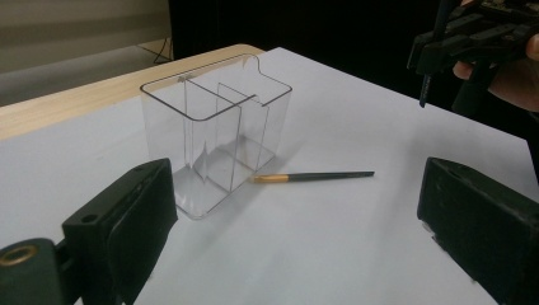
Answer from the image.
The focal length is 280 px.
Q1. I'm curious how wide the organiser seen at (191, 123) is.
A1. 12.9 cm

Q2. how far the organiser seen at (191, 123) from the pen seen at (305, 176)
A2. 15.4 cm

